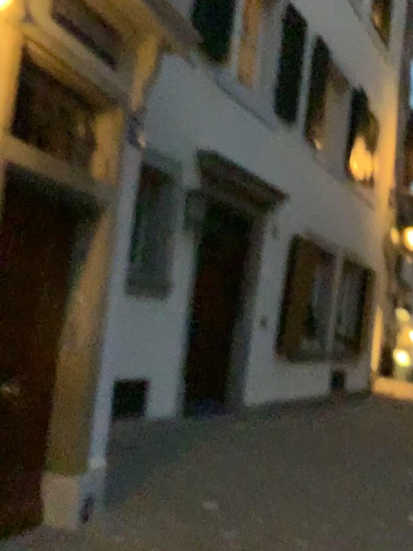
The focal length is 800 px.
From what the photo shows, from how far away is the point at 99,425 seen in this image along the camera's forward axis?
477 centimetres

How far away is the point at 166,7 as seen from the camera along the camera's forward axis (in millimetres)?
4707

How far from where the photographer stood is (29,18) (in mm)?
3585

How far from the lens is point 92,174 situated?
15.2 ft

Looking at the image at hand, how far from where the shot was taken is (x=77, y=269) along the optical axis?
471 centimetres

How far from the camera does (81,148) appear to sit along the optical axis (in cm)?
450

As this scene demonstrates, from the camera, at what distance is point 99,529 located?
4.62 metres

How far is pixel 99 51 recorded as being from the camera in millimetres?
4330
